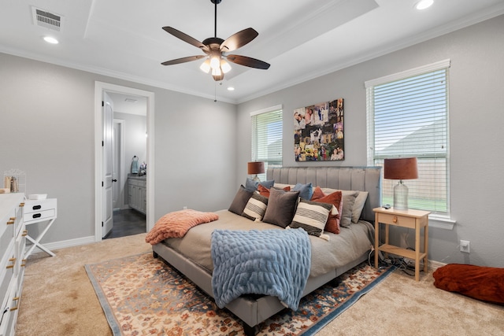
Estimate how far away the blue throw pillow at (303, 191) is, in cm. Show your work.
Edges: (291, 190), (313, 190)
True span: about 27.7 cm
Span in pixels = 313 - 291 = 22 px
Focal length: about 230 px
Distance = focal length * true span / span in pixels = 230 * 27.7 / 22 = 289.6 cm
